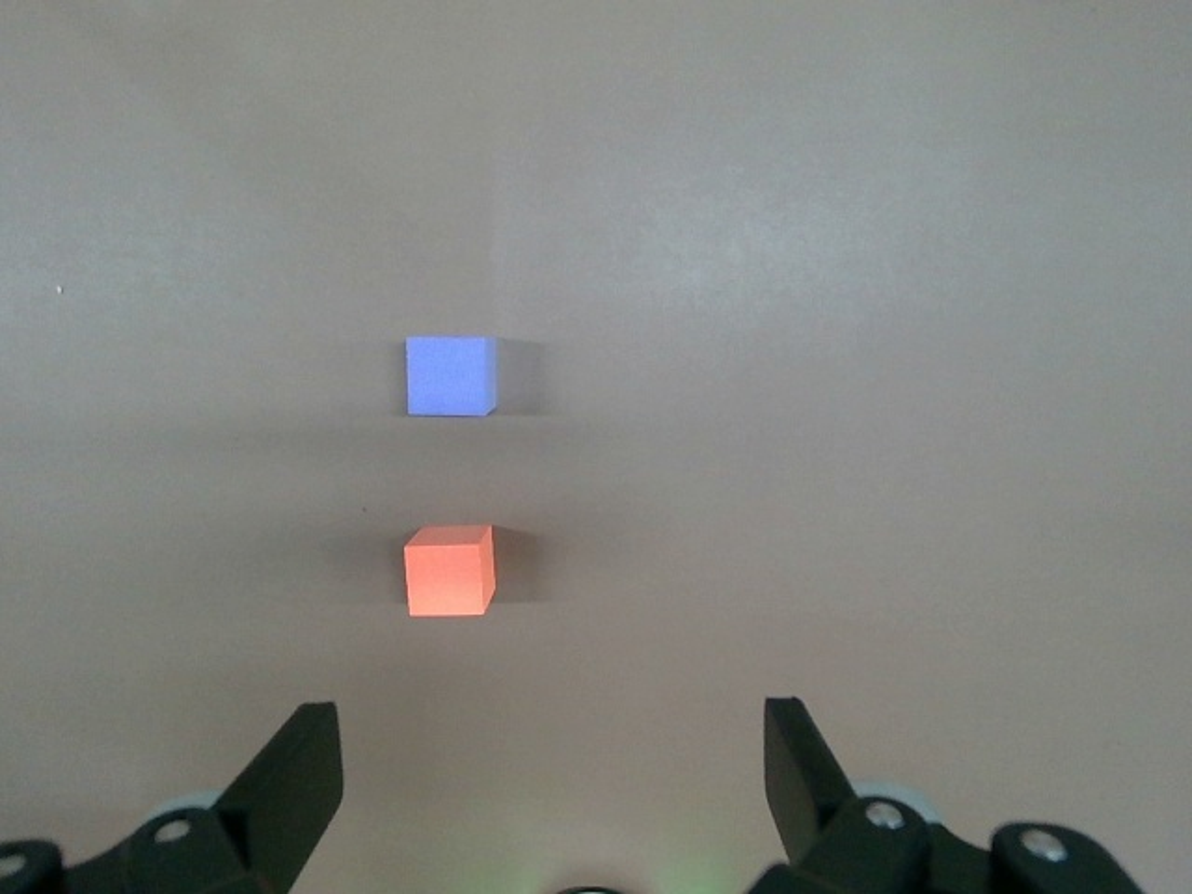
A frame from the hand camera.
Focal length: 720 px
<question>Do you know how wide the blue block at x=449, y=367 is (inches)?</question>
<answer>2.6 inches</answer>
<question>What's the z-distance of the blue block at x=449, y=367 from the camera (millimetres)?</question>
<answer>549 millimetres</answer>
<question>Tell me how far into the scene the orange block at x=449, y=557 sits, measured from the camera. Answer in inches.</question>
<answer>23.0 inches</answer>
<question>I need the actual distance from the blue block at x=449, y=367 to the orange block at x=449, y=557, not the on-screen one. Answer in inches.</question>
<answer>6.1 inches</answer>
